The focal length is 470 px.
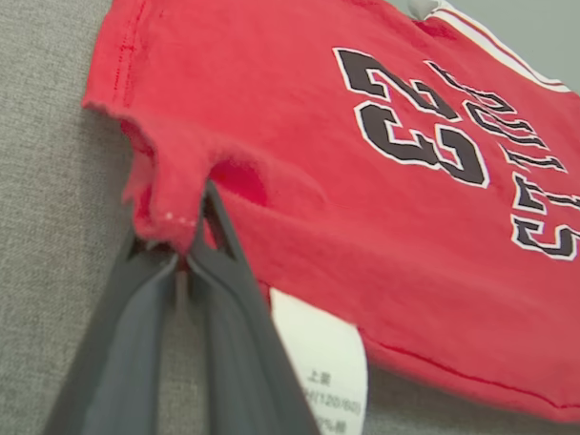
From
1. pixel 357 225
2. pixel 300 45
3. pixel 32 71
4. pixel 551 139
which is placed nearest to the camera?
pixel 32 71

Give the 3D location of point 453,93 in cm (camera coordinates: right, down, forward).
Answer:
(10.8, -8.5, 34.5)

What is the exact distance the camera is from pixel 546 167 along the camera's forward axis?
13.29 inches

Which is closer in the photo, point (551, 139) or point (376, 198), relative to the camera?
point (376, 198)

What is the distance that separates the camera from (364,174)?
0.234 m

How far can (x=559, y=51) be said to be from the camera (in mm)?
993

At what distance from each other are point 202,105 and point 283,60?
0.076m

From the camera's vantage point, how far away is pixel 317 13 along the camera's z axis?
32.2 centimetres

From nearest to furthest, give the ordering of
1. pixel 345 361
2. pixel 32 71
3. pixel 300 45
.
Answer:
1. pixel 345 361
2. pixel 32 71
3. pixel 300 45

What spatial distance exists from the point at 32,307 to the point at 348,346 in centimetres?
8.5

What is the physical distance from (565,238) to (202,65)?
0.708 feet

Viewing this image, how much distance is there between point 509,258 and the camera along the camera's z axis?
0.256m

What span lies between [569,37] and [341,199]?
0.959 metres

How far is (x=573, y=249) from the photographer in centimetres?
29.1

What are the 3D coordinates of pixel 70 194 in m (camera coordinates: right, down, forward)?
(-0.072, -0.007, 0.145)

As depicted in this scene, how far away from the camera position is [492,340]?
19.6cm

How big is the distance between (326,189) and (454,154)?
110 millimetres

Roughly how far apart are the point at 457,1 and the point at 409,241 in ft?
2.521

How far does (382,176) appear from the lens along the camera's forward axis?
240 millimetres

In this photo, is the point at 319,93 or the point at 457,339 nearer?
the point at 457,339

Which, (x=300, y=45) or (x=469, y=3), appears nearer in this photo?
(x=300, y=45)

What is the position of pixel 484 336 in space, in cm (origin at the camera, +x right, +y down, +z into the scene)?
(6.7, 4.2, 19.4)

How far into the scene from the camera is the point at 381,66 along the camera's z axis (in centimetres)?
31.5
